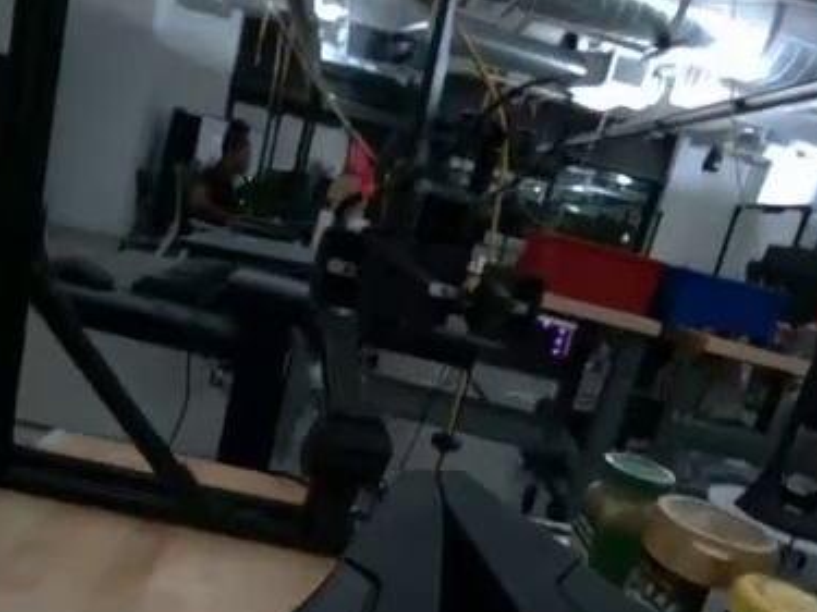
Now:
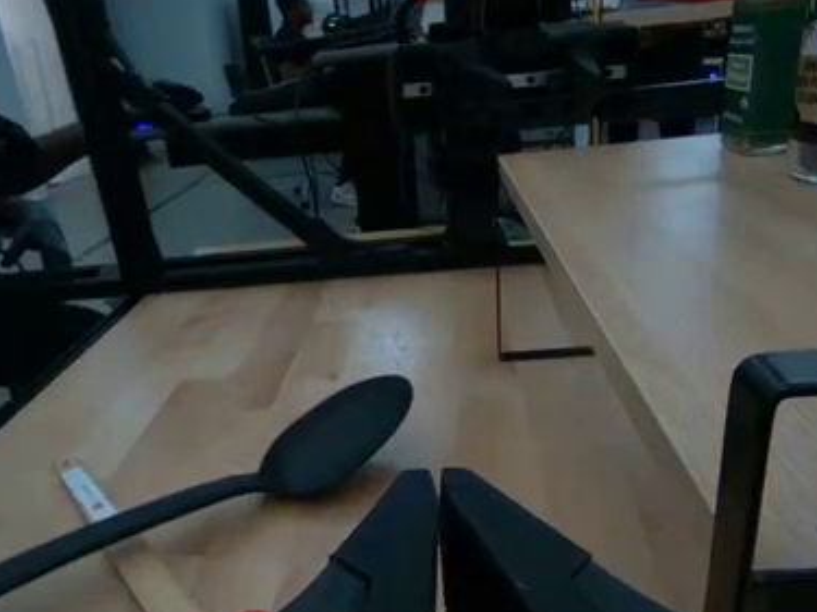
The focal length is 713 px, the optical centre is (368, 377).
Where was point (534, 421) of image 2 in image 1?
out of view
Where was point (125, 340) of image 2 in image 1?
out of view
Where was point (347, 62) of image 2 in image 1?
[259, 291]
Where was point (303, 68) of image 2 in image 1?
[216, 273]
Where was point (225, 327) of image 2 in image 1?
[56, 567]
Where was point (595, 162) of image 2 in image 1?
hidden
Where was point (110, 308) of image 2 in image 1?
out of view
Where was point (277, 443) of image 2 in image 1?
out of view
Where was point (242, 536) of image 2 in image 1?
out of view
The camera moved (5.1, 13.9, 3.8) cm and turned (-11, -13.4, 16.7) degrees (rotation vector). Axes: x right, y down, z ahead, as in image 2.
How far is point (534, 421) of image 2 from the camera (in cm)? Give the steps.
Same point in image 1: out of view, so can't triangulate
Estimated depth ≈ 45.0 cm
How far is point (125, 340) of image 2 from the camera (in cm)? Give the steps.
Same point in image 1: out of view, so can't triangulate
Estimated depth ≈ 66.1 cm
